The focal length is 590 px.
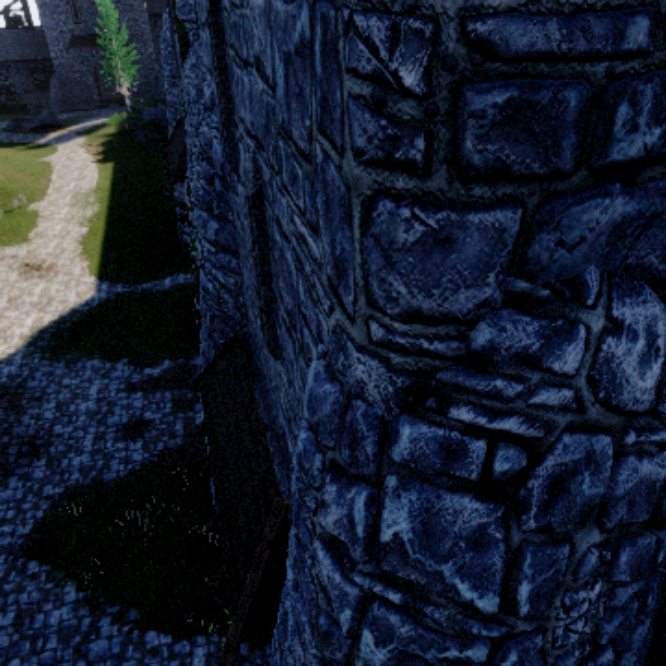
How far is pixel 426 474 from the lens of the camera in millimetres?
2904

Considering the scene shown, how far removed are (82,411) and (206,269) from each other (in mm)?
10784

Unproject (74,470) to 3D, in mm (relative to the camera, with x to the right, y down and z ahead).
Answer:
(-7536, 4093, 16986)

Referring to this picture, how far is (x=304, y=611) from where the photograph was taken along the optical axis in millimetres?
4246

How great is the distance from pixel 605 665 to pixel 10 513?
16.2 m

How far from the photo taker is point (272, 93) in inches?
176

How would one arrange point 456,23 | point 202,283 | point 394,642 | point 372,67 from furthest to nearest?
point 202,283
point 394,642
point 372,67
point 456,23

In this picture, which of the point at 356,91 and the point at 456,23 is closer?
the point at 456,23

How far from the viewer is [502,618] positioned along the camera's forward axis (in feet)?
9.39

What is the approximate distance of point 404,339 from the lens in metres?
2.81

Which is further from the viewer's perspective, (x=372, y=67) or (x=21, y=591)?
(x=21, y=591)

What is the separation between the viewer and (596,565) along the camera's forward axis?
9.67ft

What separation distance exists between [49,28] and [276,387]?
67.8 meters

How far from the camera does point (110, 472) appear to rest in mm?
16892

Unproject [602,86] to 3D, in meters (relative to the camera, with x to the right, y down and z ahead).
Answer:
(1.01, -0.91, 2.37)

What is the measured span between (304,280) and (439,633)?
8.25 ft

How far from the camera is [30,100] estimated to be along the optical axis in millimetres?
65514

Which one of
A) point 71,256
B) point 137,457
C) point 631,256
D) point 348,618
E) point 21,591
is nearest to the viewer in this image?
point 631,256

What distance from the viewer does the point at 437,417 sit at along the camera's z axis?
2909 millimetres

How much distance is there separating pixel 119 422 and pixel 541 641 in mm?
17937

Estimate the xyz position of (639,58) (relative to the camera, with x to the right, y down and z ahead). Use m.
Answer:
(1.14, -1.00, 2.35)

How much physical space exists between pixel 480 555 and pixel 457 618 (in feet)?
1.22
